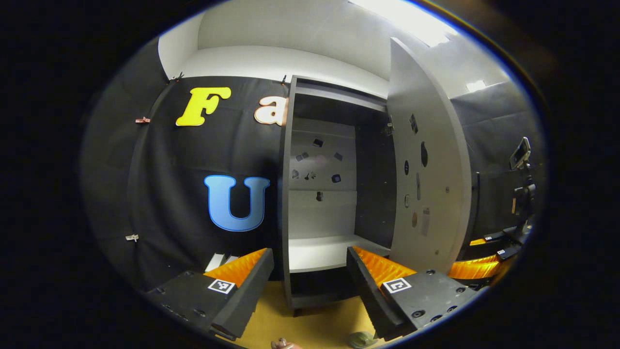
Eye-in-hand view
1. What distance separates the white cabinet shelf at x=329, y=252 from the camera? A rough figure will do.
approximately 47 cm
2. Please report the distance between the lens and the spot at pixel x=333, y=93. A rough figure will do.
approximately 45 cm
3. How far does the spot at pixel x=402, y=148 lie from the point of view of this shot? A rough figure will do.
approximately 42 cm
4. Find the depth of the spot at pixel x=208, y=189. A rough figure will do.
approximately 65 cm
